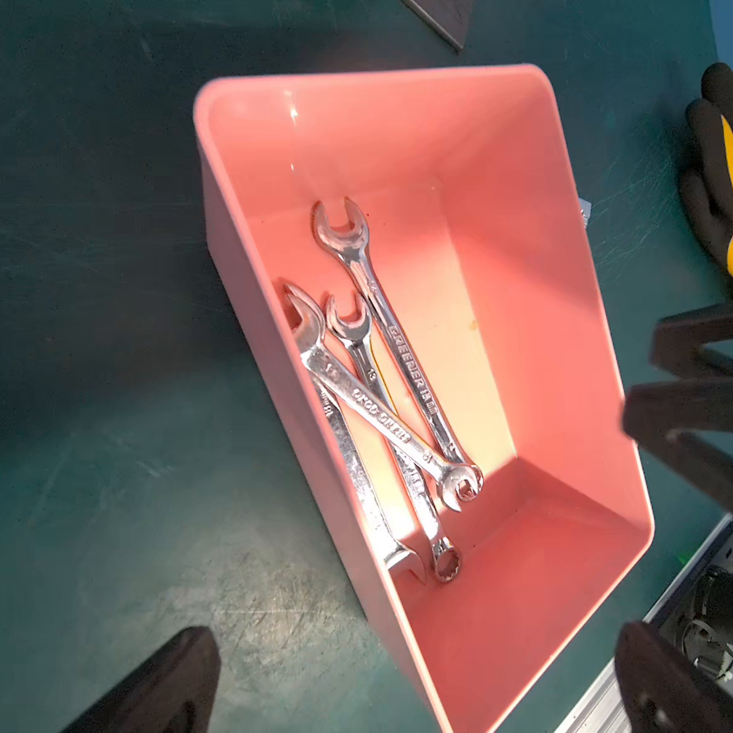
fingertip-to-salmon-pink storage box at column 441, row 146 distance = 194mm
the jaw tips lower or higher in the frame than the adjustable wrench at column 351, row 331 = lower
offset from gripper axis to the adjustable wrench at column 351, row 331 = left by 37mm, up by 10mm
